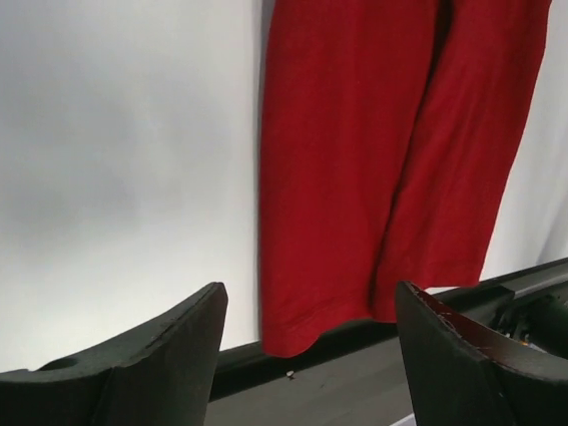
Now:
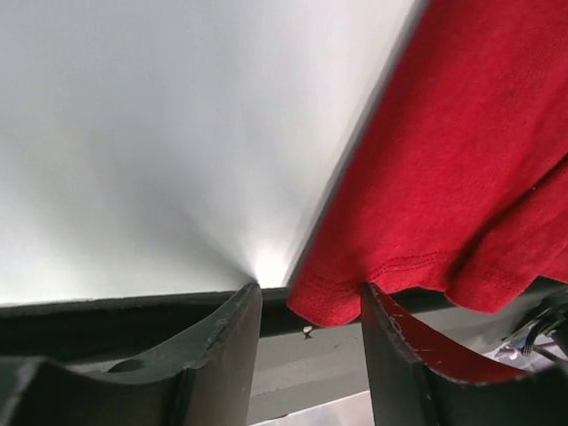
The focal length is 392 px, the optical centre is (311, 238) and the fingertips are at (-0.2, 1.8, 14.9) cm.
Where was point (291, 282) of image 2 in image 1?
[260, 337]
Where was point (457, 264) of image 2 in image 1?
[368, 295]
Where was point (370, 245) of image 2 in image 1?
[294, 295]
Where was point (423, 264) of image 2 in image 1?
[344, 301]
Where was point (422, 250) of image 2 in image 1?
[337, 292]
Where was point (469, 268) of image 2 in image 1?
[379, 294]
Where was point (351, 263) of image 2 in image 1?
[285, 309]
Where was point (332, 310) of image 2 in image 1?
[287, 344]
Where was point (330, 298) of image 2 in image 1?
[282, 335]
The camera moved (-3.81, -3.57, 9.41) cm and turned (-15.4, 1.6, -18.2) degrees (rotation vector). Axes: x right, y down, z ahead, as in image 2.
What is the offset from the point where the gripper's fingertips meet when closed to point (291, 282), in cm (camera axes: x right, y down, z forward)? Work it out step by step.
In image 1: (260, 337)
Lens distortion: small
Without the rotation = (260, 337) rotated by (15.4, -1.6, 18.2) degrees = (239, 210)
Disparity in y = 210 − 282 = -72 px
Pixels from centre = 210 − 238 = -28 px
Depth = (focal length × move down − pixels from centre × move ahead) / disparity = (392 × (-3.57) − (-28) × 9.41) / (-72) = (-1399.44 − (-263.48)) / (-72) = -1135.96 / (-72) = 15.8 cm
Right of the camera = (x − centre x) × depth / focal length = (291 − 311) × 15.8 / 392 = -0.8 cm
Down from the camera = (y − centre y) × depth / focal length = (282 − 238) × 15.8 / 392 = 1.8 cm
From the fingertips = (right, down, depth) − fingertips = (-0.8, 1.8, 15.8) − (-0.2, 1.8, 14.9) = (-0.6, 0.0, 0.9) cm
Would closing now pinch that exact spot? maybe
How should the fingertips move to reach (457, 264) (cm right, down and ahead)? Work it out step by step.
In image 1: (368, 295)
Lens distortion: small
Without the rotation = (368, 295) rotated by (15.4, -1.6, 18.2) degrees = (353, 204)
Disparity in x = 353 − 457 = -104 px
Pixels from centre = 353 − 311 = 42 px
Depth = (focal length × move right − pixels from centre × move ahead) / disparity = (392 × (-3.81) − 42 × 9.41) / (-104) = (-1493.52 − 395.22) / (-104) = -1888.74 / (-104) = 18.2 cm
Right of the camera = (x − centre x) × depth / focal length = (457 − 311) × 18.2 / 392 = 6.8 cm
Down from the camera = (y − centre y) × depth / focal length = (264 − 238) × 18.2 / 392 = 1.2 cm
From the fingertips = (right, down, depth) − fingertips = (6.8, 1.2, 18.2) − (-0.2, 1.8, 14.9) = (7.0, -0.6, 3.3) cm
Would closing now pinch that exact spot? no
